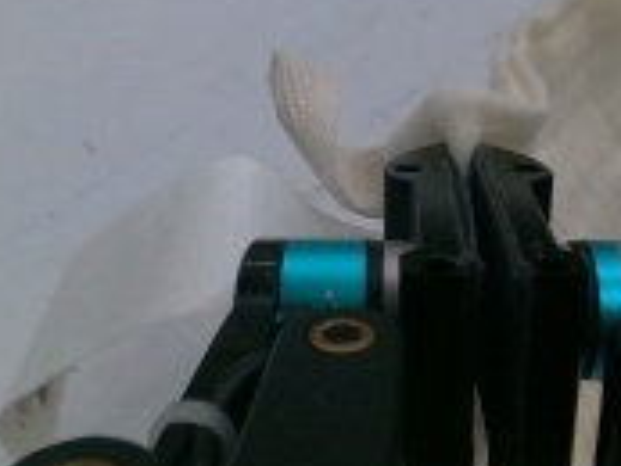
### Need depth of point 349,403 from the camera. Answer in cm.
About 6.4 centimeters from the camera.

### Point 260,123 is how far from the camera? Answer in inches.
About 8.9 inches.

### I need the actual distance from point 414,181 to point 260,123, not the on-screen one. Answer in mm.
Around 129 millimeters, point to point.

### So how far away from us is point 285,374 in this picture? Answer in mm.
Somewhere near 68 millimeters.

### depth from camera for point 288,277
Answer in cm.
8.7 centimeters from the camera.

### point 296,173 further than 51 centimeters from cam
no

